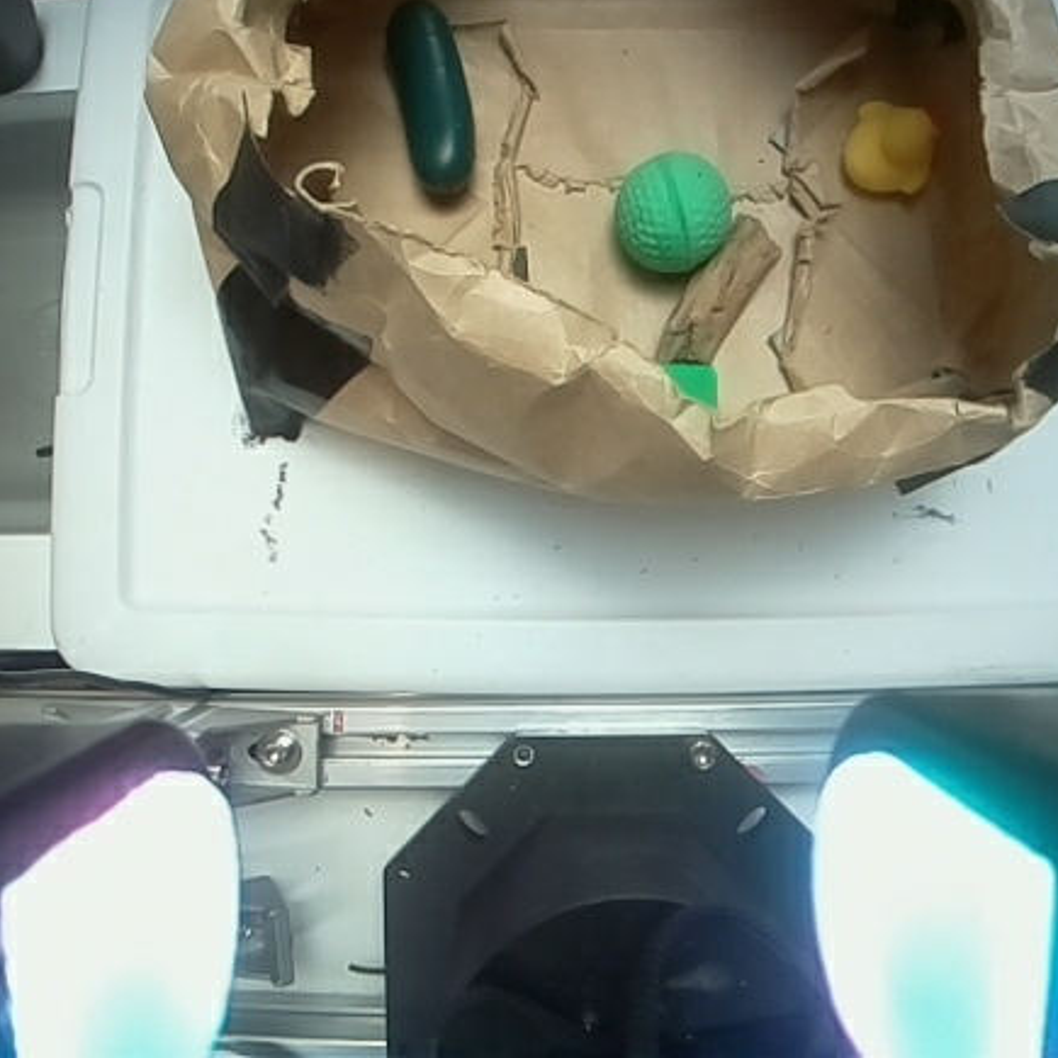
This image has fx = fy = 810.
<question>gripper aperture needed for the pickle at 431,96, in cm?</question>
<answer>2.5 centimeters or so.</answer>
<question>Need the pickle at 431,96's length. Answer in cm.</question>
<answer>Best guess, 7.5 centimeters.</answer>
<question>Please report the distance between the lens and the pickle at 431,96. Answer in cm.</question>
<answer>27.9 centimeters from the camera.</answer>
